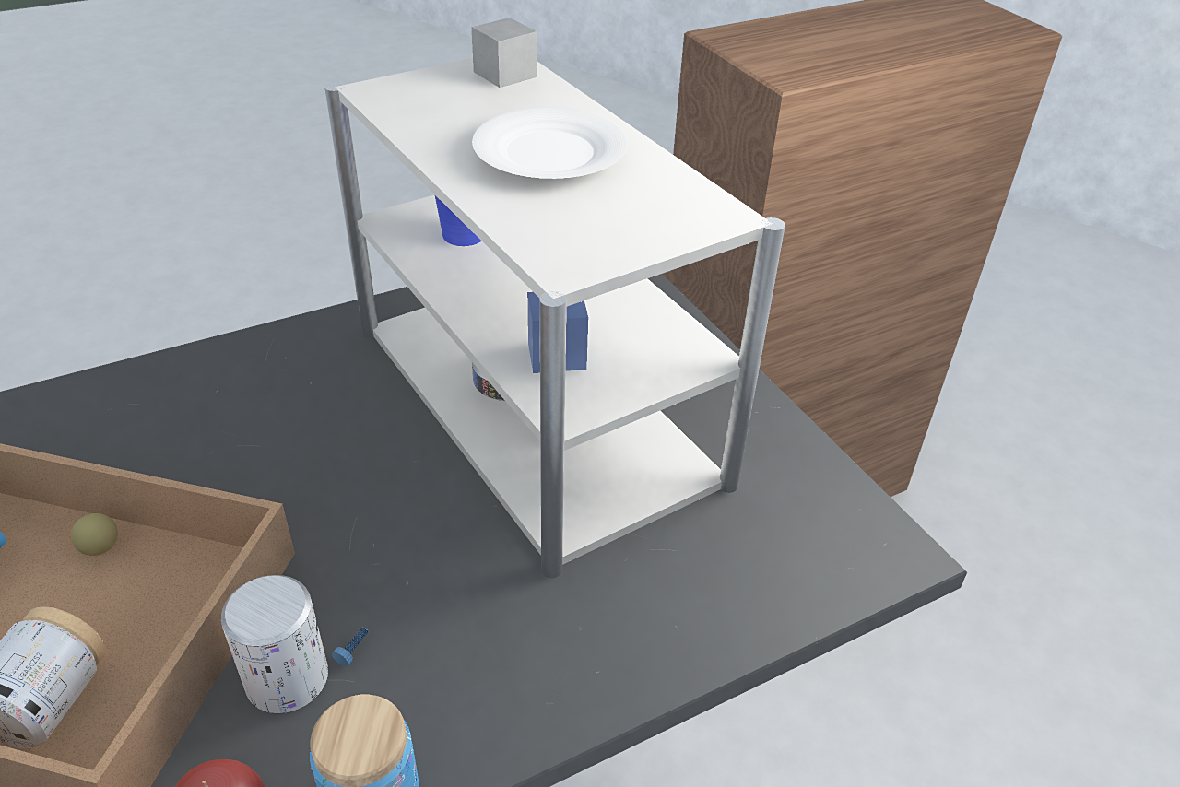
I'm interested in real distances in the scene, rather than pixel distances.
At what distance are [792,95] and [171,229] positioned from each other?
2.269 meters

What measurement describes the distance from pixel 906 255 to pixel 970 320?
1.170 meters

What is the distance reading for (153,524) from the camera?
1035 mm

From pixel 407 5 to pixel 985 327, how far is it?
2.944 meters

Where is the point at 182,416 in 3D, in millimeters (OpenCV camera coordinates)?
(-485, 27, 1174)

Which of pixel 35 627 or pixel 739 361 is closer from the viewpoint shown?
pixel 35 627

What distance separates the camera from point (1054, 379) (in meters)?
2.581

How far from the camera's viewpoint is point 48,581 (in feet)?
3.218

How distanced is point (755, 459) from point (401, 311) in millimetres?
528

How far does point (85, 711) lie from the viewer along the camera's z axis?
874mm

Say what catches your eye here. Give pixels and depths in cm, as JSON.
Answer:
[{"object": "plate", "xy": [549, 143], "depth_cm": 98.9}, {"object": "block", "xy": [504, 52], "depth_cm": 107.5}]

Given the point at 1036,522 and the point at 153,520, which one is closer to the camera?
the point at 153,520

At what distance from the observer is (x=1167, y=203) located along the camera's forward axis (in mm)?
3016

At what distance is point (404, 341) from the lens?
50.22 inches

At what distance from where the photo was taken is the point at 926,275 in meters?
1.785

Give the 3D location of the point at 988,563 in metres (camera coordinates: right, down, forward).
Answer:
(0.850, 0.363, 2.100)

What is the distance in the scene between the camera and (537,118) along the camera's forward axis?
101.5 cm

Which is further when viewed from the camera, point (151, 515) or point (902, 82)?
point (902, 82)
